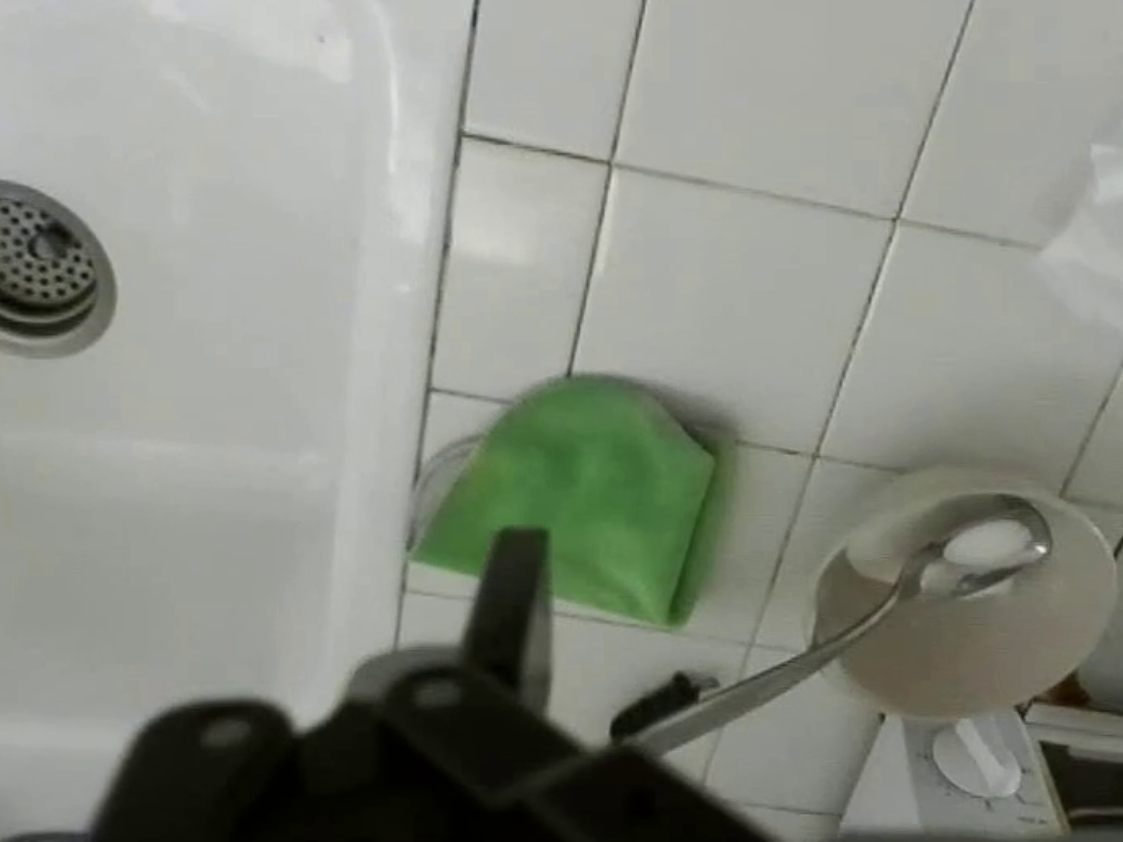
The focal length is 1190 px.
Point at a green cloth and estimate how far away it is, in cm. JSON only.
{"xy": [589, 468], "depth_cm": 50.1}
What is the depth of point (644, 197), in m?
0.45
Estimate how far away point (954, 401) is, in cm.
50.0
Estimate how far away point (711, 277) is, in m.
0.47
